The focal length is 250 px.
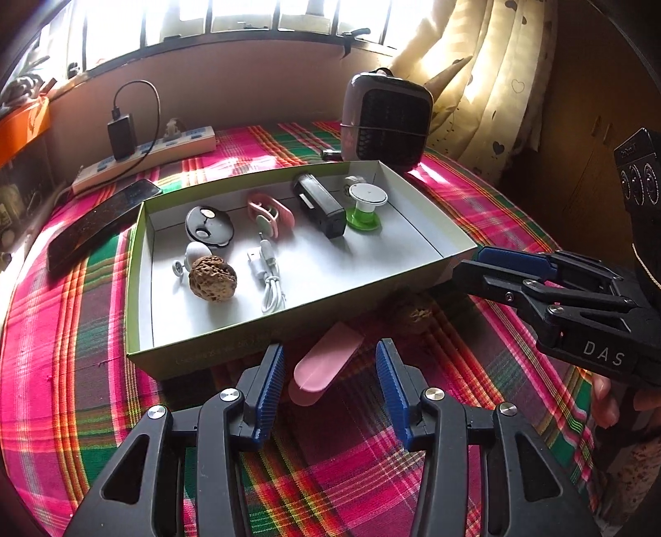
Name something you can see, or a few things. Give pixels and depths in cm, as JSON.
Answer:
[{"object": "black fob", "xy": [209, 225], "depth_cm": 17.7}, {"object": "small heater", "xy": [384, 120], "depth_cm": 25.6}, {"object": "pink clip", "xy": [271, 211], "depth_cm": 20.6}, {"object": "green-and-white spool", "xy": [366, 205], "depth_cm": 20.5}, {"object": "green-edged box", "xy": [139, 289], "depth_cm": 12.7}, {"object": "brown walnut", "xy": [415, 310], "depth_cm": 14.5}]

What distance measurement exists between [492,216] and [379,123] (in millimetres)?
199

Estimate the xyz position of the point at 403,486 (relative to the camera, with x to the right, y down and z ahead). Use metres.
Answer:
(0.037, 0.107, 0.097)

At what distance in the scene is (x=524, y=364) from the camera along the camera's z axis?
0.151m

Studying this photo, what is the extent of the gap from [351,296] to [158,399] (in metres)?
0.127

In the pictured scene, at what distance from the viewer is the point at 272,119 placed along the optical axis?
0.466 meters

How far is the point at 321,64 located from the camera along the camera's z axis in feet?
1.361

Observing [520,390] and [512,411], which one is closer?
[512,411]

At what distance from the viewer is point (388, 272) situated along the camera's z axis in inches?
7.60

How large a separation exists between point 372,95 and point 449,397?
297 mm

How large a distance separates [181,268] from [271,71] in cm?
48.1

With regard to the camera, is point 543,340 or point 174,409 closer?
point 543,340

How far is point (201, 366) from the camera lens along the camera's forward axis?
12.1cm

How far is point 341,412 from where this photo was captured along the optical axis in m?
0.123

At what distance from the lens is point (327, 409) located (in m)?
0.123

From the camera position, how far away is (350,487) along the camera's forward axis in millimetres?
96

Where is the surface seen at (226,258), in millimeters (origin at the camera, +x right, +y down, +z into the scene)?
(-79, -17, 180)

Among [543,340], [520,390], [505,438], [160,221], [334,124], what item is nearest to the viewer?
[505,438]
